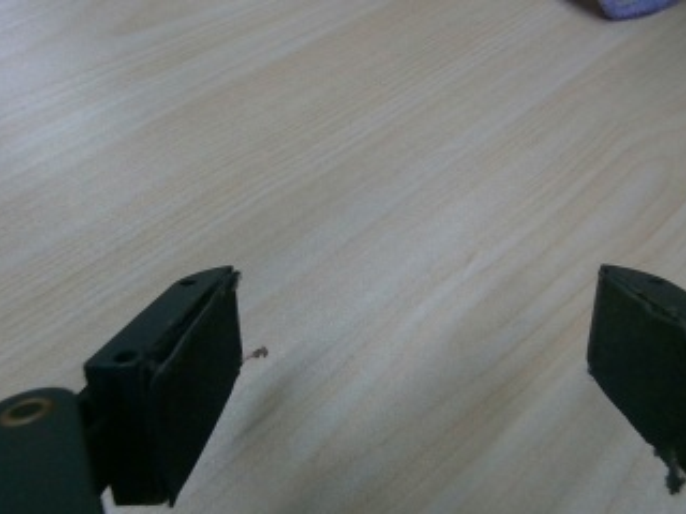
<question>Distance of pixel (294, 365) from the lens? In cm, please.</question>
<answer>Estimated at 12.1 centimeters.</answer>
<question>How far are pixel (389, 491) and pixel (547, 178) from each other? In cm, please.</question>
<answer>Around 10.8 centimeters, point to point.</answer>
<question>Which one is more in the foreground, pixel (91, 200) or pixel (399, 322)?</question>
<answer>Pixel (399, 322) is nearer.</answer>
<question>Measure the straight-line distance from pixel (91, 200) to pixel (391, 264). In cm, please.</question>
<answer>roughly 9.4 centimeters</answer>
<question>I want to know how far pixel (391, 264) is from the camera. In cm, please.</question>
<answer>Somewhere near 13.5 centimeters.</answer>
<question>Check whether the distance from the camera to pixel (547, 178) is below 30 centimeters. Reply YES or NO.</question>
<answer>YES</answer>
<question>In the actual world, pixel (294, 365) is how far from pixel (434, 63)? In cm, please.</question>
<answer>My estimate is 12.8 centimeters.</answer>
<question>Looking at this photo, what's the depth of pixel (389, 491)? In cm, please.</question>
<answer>Looks like 10.6 centimeters.</answer>
